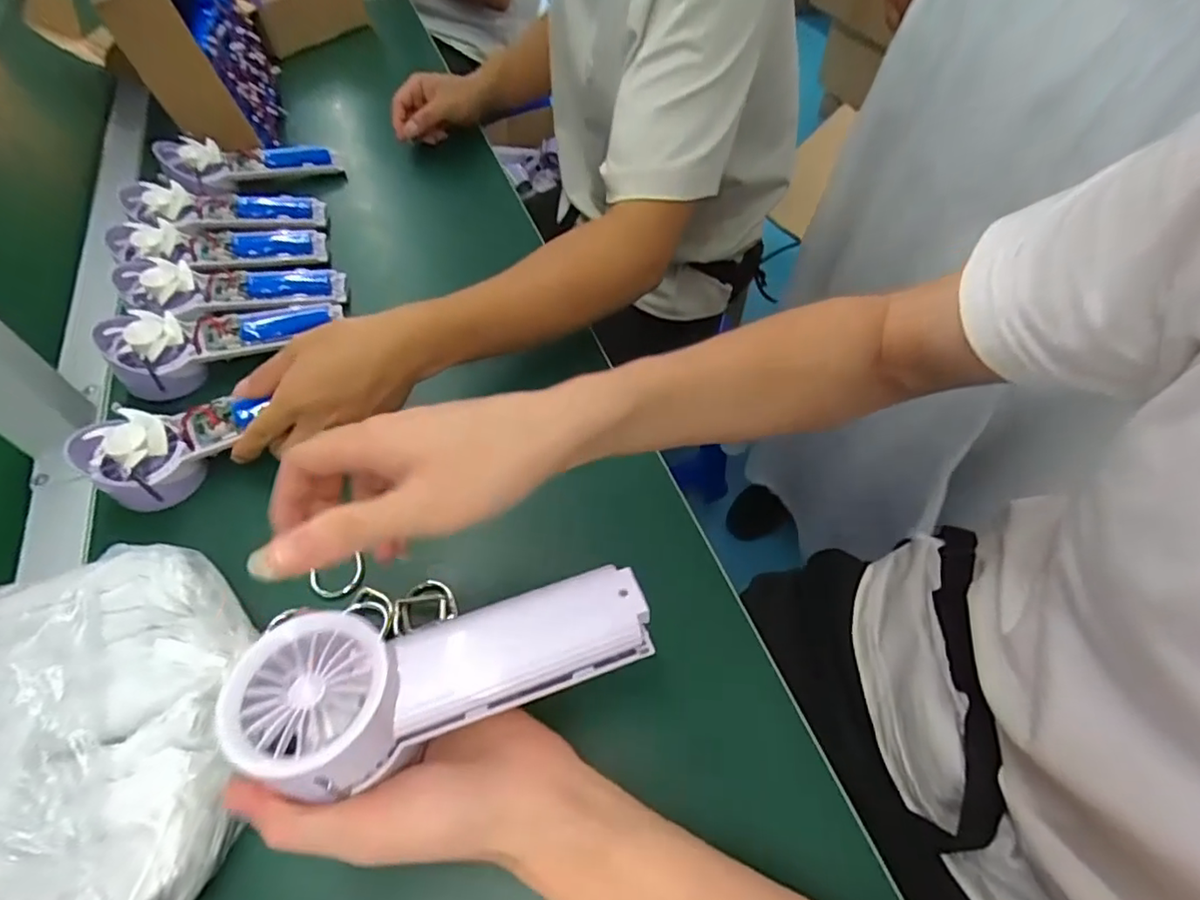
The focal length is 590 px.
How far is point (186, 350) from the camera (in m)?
0.458
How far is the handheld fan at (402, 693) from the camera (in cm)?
25.5
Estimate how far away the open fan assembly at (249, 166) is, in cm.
64.3
